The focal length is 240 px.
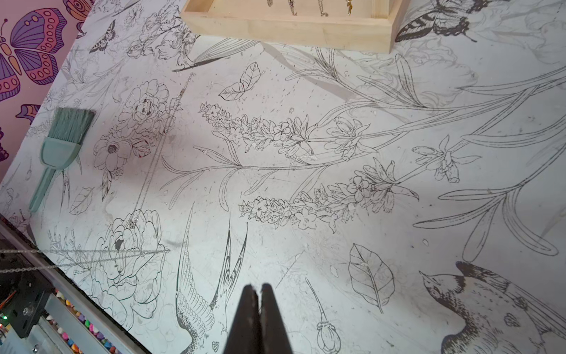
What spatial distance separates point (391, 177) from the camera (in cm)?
22.9

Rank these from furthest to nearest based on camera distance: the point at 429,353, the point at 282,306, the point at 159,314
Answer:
the point at 159,314 → the point at 282,306 → the point at 429,353

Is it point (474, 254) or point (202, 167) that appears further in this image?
point (202, 167)

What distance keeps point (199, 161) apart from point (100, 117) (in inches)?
10.22

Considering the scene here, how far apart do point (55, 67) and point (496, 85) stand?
872mm

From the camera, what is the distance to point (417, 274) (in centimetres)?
20.6

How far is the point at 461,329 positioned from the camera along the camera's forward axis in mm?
191

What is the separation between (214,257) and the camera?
26.0cm

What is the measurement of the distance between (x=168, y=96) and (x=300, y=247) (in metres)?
0.293

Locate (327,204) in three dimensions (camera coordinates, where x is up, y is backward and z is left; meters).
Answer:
(-0.024, -0.239, -0.041)

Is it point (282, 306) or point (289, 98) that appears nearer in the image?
point (282, 306)

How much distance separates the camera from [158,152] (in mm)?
327

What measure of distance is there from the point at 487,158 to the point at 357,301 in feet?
0.496

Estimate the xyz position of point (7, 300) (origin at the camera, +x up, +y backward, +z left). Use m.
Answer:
(-0.175, -0.319, 0.418)

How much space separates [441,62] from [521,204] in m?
0.130

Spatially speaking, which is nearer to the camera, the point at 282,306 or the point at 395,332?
the point at 395,332

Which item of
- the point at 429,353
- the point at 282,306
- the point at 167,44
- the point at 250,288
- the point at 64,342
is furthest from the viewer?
the point at 167,44

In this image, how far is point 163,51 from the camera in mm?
387

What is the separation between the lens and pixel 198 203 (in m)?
0.284

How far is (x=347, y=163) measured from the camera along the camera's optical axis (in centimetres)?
24.3

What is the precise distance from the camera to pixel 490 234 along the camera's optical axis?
0.654 ft

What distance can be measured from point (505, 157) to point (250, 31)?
0.295 m

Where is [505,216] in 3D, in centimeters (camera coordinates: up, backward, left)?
(-2.6, -20.0, -16.4)
